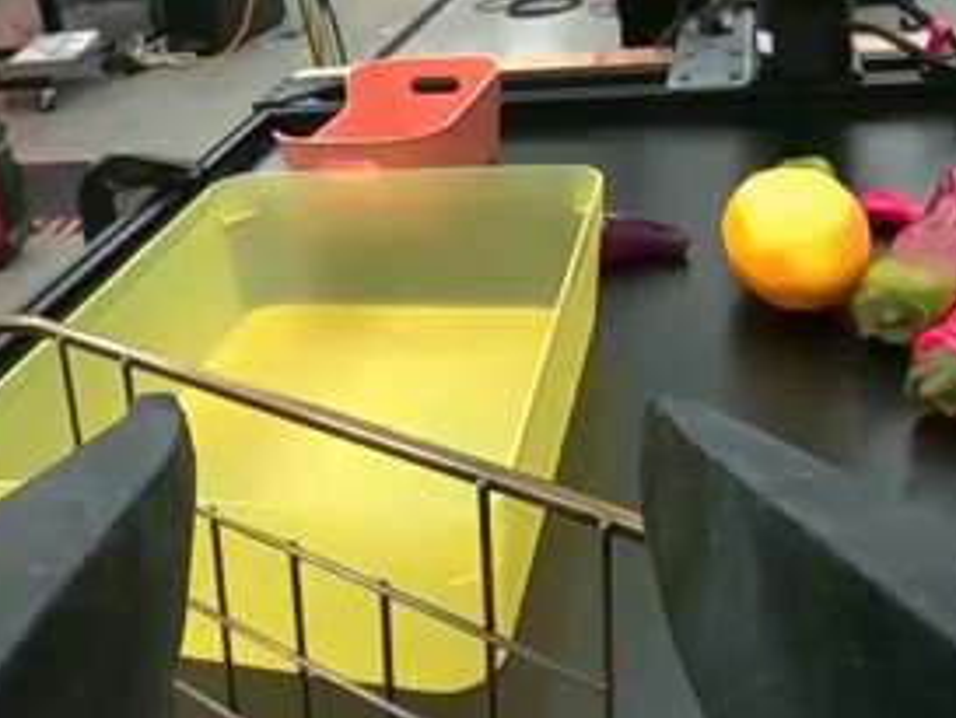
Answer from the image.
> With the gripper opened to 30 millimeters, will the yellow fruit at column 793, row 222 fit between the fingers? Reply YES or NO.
NO
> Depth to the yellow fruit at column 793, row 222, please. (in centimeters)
46.1 centimeters
